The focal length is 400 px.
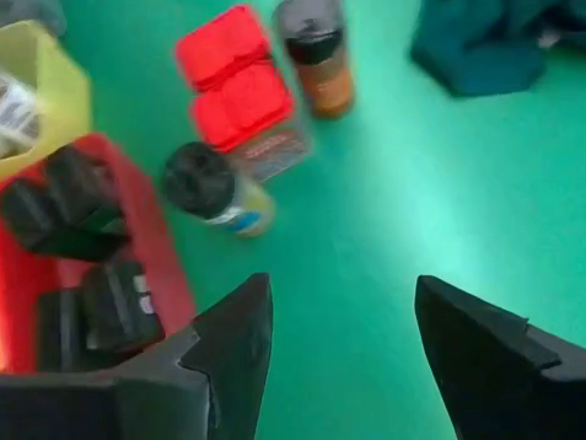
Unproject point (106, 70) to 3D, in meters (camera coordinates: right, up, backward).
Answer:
(-0.190, 0.152, -0.412)

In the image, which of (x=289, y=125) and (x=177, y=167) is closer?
(x=177, y=167)

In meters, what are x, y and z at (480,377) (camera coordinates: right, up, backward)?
(0.035, -0.029, -0.072)

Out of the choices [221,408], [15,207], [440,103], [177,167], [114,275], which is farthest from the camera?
[440,103]

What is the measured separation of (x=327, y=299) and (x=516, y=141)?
7.65 inches

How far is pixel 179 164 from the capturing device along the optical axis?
245mm

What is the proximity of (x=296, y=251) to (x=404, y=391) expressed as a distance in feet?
0.44

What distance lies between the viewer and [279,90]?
26.9 cm

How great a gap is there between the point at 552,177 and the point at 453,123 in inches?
3.35

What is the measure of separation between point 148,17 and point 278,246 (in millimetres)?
280

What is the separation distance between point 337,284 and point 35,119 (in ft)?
0.98

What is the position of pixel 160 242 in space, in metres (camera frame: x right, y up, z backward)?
(-0.108, -0.019, -0.330)

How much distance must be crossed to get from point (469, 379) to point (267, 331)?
44 mm

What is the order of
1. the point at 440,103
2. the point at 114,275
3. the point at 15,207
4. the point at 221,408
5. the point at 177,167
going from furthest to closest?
the point at 440,103 > the point at 15,207 > the point at 114,275 > the point at 177,167 > the point at 221,408

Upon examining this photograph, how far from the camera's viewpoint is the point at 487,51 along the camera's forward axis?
31.4 cm

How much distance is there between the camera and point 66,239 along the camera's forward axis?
0.979 ft

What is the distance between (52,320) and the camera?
0.27m

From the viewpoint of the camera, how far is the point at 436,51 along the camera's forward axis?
31.8cm

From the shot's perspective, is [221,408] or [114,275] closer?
[221,408]

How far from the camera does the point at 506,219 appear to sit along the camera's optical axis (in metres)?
0.30

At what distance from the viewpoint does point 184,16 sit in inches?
15.90

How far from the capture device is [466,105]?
0.32m
